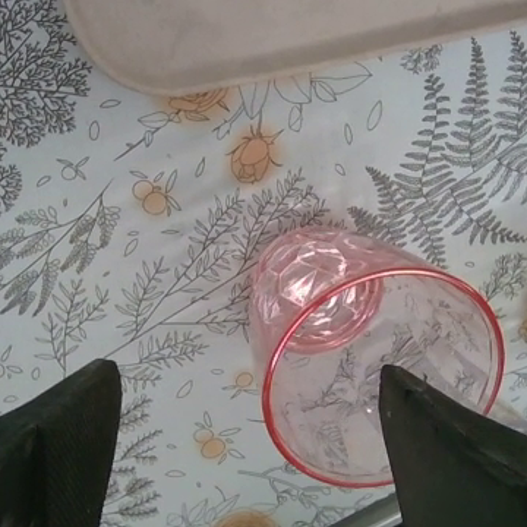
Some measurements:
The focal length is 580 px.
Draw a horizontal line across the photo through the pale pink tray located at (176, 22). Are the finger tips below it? Yes.
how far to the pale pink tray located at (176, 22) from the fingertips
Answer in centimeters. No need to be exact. The straight-line distance between the gripper tips and the pale pink tray located at (176, 22) is 14 cm.
